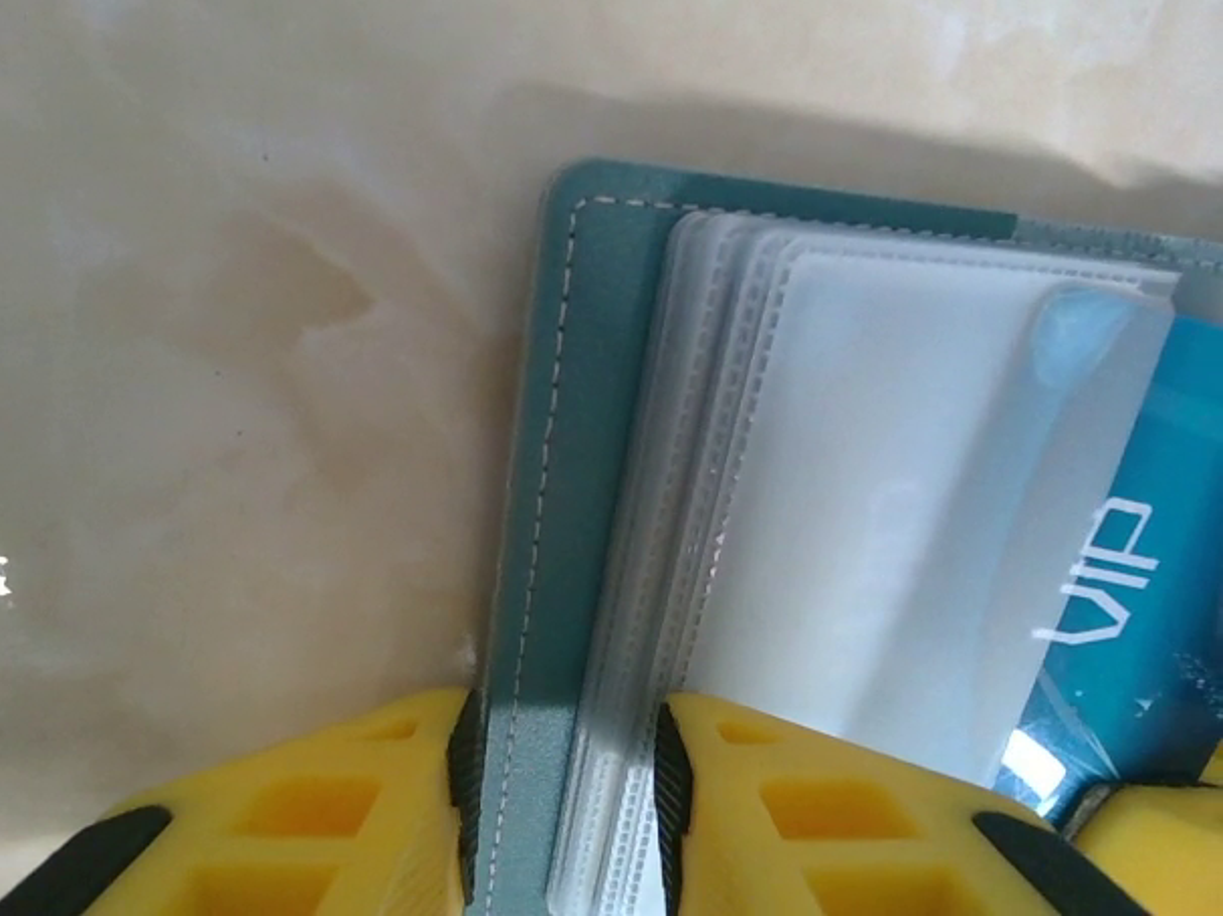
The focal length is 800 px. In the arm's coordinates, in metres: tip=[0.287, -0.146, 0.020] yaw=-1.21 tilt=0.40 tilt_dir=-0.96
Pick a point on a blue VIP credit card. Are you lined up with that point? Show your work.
Blue VIP credit card: at (1127, 703)
Going straight down, the gripper lands at: (570, 728)
Offset right in the image ≈ 0.081 m
Offset up in the image ≈ -0.009 m (measured in the arm's xy plane; from this camera angle, the point appears above the landing spot)
Image right, in the arm's axes = (cos(yaw), sin(yaw)) = (cos(-1.21), sin(-1.21)) = (0.353, -0.936)
Image up, in the arm's axes = (-sin(yaw), cos(yaw)) = (0.936, 0.353)
Move = offset right × image right + offset up × image up = 0.081 × (0.353, -0.936) + (-0.009) × (0.936, 0.353) = (0.020, -0.079) m
New position = tip + move = (0.287, -0.146) + (0.020, -0.079) = (0.307, -0.225) m
Length of the move = √(0.020² + (-0.079)²) = 0.081 m
Lined up (within 0.02 m)? 0.081 ≥ 0.02, so no
